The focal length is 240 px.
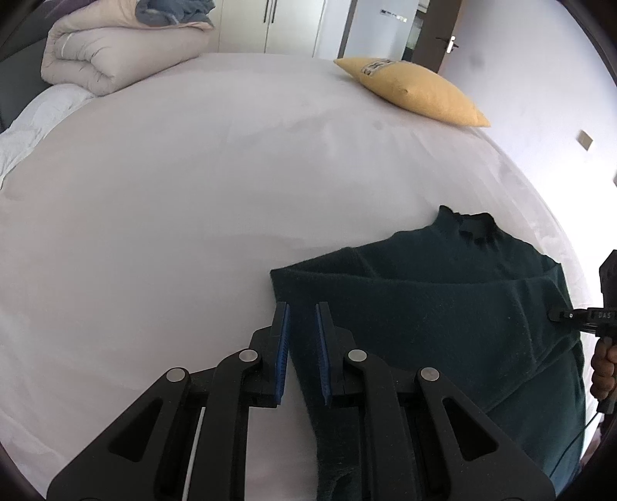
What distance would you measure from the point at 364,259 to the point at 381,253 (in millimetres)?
22

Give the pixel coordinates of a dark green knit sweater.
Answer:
[443, 292]

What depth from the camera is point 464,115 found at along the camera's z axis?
53.5 cm

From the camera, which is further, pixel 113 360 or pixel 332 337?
pixel 113 360

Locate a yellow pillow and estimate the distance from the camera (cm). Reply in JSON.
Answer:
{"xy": [417, 90], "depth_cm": 48.1}

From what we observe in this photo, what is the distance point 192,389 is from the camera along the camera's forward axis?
65mm

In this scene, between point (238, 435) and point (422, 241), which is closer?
point (238, 435)

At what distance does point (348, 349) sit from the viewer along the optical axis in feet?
0.28

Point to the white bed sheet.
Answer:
(192, 215)

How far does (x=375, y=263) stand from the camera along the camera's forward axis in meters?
0.21

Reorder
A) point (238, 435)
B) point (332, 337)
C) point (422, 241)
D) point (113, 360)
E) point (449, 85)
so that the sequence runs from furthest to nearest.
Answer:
point (449, 85) → point (422, 241) → point (113, 360) → point (332, 337) → point (238, 435)

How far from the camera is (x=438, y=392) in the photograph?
0.189 feet

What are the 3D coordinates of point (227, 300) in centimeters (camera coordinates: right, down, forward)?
(-6.0, 3.7, 18.4)

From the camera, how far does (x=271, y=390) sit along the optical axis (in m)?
0.07

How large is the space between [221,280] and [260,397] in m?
0.14

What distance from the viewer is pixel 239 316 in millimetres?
178

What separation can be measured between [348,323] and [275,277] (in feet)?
0.23

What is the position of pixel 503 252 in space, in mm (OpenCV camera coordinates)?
(284, -3, 249)

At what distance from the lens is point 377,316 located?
173 millimetres

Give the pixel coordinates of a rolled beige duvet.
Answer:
(115, 53)

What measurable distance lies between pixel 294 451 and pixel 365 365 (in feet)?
0.40
